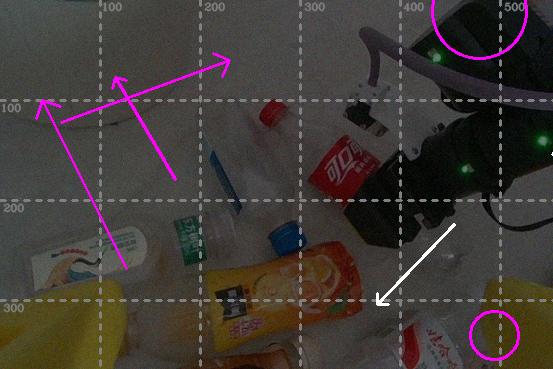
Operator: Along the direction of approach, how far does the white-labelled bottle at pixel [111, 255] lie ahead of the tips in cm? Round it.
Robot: 17
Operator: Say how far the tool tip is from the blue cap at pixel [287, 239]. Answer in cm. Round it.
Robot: 27
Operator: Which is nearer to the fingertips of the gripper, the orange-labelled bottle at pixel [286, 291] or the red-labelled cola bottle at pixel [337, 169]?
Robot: orange-labelled bottle
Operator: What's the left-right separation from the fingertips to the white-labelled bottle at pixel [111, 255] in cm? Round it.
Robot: left 14
